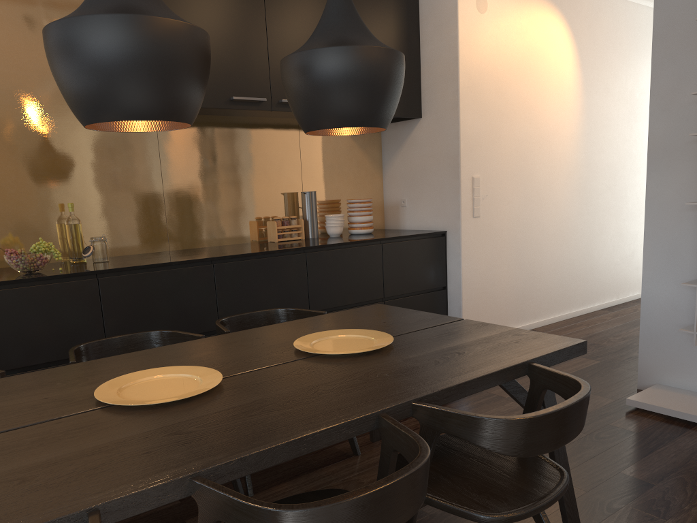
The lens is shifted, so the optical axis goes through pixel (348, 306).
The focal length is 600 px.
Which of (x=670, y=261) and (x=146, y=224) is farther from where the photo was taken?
(x=146, y=224)

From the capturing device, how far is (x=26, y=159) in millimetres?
3385

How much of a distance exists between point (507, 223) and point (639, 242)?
6.93 ft

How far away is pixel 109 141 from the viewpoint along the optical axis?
3645 mm

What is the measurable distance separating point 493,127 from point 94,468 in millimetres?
3979

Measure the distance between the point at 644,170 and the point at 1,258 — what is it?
5587 millimetres

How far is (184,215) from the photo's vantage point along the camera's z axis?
13.1 ft

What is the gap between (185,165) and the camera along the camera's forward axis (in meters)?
3.95

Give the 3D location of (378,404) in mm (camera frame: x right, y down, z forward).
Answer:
(77, 248, 1534)

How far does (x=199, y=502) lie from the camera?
1189 mm

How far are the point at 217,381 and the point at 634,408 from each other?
95.9 inches

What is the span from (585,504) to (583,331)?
2865 millimetres

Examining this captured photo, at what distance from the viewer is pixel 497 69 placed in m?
4.43

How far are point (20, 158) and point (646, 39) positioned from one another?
5.42 m

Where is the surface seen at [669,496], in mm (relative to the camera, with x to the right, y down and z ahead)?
(1236, 731, 2318)

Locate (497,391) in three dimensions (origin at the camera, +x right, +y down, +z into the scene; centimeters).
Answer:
(89, 50, 359)

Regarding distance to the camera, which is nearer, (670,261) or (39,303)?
(39,303)

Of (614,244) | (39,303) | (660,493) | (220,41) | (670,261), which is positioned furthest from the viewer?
(614,244)

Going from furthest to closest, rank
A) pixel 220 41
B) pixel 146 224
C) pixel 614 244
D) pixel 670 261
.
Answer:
pixel 614 244, pixel 146 224, pixel 220 41, pixel 670 261

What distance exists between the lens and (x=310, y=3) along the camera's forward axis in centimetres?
383

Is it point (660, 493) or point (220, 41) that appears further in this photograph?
point (220, 41)

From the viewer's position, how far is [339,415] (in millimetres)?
1472

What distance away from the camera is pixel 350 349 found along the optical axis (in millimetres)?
2069
